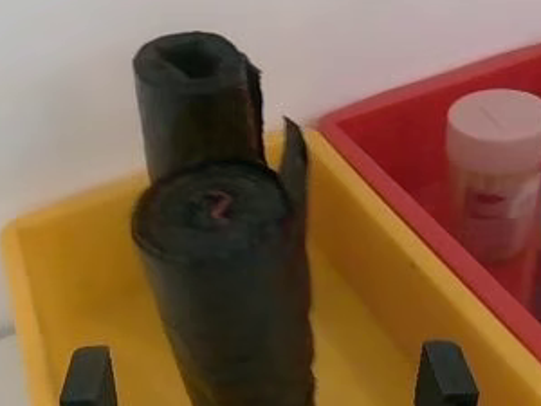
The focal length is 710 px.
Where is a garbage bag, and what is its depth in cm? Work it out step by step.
Pixel: (246, 343)
Opposite edges: (164, 325), (308, 318)
Size in the image = √((308 - 164)² + (325 - 318)²) = 144 px
True size ≈ 4.1 cm
Depth = focal length × true size / size in the image = 710 × 4.1 / 144 = 20.2 cm
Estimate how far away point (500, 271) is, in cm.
38.6
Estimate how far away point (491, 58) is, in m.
0.43
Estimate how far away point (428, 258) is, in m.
0.30
